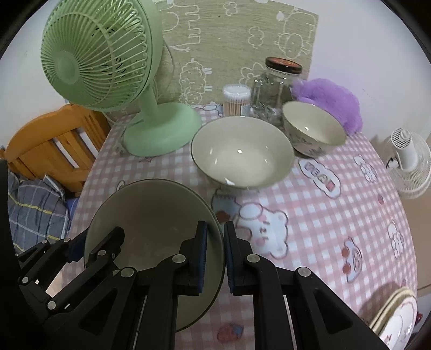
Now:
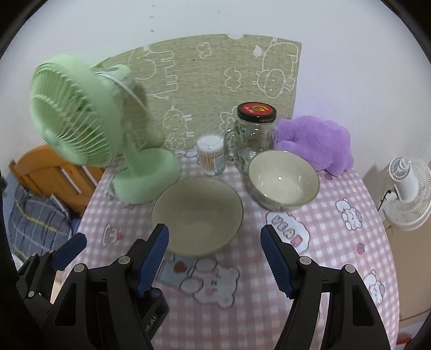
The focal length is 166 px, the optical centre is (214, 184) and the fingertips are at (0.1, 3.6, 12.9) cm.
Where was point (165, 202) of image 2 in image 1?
[205, 140]
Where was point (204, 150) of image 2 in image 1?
[233, 97]
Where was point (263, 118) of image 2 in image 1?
[291, 69]
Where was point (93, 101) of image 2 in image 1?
[141, 13]
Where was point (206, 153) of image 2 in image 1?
[234, 100]
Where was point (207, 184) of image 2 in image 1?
[251, 120]
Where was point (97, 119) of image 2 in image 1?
[141, 34]
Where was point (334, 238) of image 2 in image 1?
[359, 187]
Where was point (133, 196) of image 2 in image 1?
[150, 149]
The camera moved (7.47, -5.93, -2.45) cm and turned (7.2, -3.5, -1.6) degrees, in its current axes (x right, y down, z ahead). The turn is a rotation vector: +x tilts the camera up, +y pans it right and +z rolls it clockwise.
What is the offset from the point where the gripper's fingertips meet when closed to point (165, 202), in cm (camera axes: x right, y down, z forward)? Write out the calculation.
In image 1: (205, 140)
Lens distortion: small
Corrected for the turn = (205, 140) rotated by (-7.2, 3.5, 1.6) degrees = (216, 162)
Shift in x = 216 - 165 = 51 px
Pixels from centre = 216 - 214 = 2 px
Depth = (focal length * move right - pixels from centre * move ahead) / shift = (166 * 7.47 - 2 * (-2.45)) / 51 = (1240.02 - (-4.9)) / 51 = 1244.92 / 51 = 24.4 cm
Right of the camera: about -7.3 cm
Down from the camera: about 2.8 cm
Offset = (right, down, depth) - fingertips = (-7.3, 2.8, 24.4) - (0.1, 3.6, 12.9) = (-7.4, -0.8, 11.5) cm
Would closing now pinch that exact spot? no
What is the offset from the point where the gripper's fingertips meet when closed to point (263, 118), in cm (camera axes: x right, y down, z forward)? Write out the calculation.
In image 1: (291, 69)
Lens distortion: too large to triangulate
Depth: about 24.9 cm
Right of the camera: about 8.1 cm
Down from the camera: about -10.9 cm
Offset = (right, down, depth) - fingertips = (8.1, -10.9, 24.9) - (0.1, 3.6, 12.9) = (8.0, -14.5, 12.0) cm
Would closing now pinch that exact spot? no
